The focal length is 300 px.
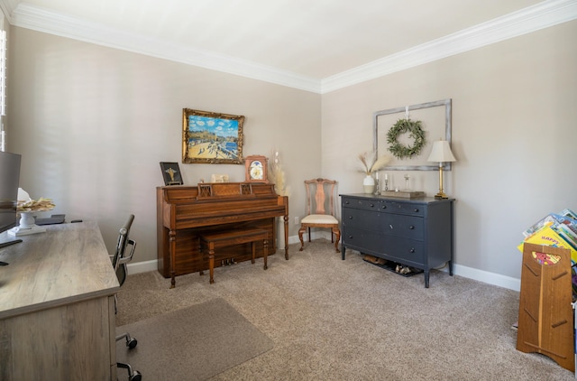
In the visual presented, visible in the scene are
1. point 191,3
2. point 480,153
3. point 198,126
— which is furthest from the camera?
point 198,126

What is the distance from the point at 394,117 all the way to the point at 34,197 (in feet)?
13.7

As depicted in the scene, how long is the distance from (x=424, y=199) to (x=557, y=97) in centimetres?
146

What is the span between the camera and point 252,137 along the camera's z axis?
170 inches

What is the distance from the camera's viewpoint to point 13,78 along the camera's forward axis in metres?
2.78

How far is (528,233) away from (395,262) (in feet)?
5.08

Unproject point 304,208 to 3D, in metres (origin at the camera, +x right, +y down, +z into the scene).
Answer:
(0.26, 0.29, 4.97)

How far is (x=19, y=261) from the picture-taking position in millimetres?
1491

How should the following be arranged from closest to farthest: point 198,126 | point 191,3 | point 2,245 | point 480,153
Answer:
point 2,245, point 191,3, point 480,153, point 198,126

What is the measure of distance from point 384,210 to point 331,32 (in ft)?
6.76

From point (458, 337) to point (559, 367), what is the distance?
0.54 m

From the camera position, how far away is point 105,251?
1710 millimetres

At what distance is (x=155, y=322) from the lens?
235cm

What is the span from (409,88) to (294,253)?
270cm

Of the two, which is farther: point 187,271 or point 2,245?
point 187,271

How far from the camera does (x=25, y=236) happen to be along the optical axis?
6.84 feet

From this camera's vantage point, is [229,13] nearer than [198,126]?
Yes

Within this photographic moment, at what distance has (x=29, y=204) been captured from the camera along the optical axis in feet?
7.17

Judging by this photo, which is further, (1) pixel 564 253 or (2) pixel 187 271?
(2) pixel 187 271

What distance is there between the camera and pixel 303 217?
497cm

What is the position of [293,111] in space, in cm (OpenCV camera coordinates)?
(8, -125, 475)

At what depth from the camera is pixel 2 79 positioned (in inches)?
101

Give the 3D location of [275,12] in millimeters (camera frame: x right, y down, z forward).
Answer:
(-125, -1701, 2855)
